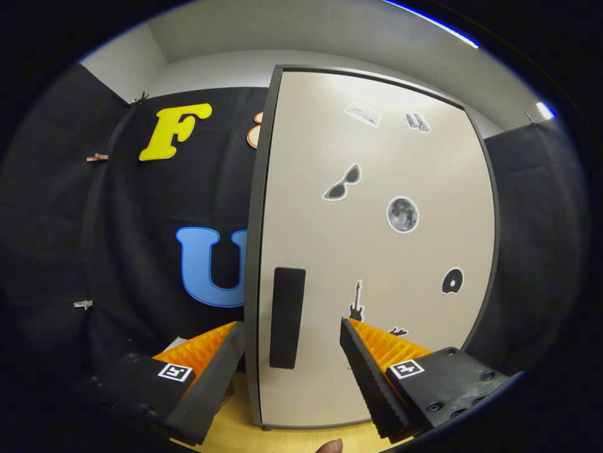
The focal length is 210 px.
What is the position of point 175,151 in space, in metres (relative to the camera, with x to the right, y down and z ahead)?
(-0.521, -0.369, 0.693)

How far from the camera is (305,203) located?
0.230m

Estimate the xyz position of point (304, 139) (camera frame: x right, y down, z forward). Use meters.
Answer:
(0.004, -0.125, 0.236)

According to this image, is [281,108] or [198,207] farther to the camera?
[198,207]

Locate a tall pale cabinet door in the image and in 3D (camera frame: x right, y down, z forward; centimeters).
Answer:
(375, 251), at (8.6, 3.3, 22.7)

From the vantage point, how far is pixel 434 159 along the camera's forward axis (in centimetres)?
23.7

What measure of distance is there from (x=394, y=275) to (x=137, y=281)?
2.849 feet

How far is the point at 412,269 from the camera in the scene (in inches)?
8.88

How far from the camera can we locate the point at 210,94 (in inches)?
29.11

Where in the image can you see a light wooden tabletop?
(244, 427)

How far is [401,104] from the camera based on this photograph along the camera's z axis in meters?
0.245

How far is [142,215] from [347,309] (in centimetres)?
82.9

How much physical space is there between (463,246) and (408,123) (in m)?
0.221

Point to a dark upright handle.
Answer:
(287, 318)

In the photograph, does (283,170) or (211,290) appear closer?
(283,170)

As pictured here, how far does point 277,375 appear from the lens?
21.3 centimetres

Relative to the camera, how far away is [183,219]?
0.677 metres

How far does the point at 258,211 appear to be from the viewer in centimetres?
22.4

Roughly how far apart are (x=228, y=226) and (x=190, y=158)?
369 mm
